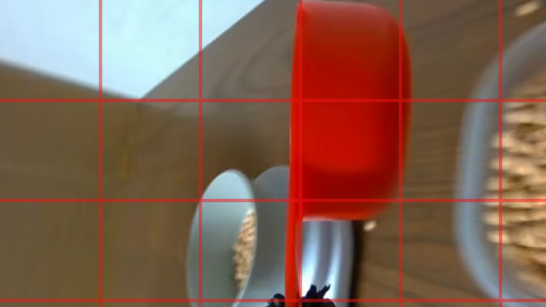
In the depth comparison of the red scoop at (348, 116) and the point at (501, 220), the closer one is the red scoop at (348, 116).
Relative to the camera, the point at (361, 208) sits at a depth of 100 mm.
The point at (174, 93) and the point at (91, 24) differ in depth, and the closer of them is the point at (91, 24).
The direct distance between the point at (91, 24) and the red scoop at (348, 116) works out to 735 mm.
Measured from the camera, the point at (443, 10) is 312 mm away.
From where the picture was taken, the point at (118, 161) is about 1079 mm away.
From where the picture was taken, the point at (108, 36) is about 768 mm away.
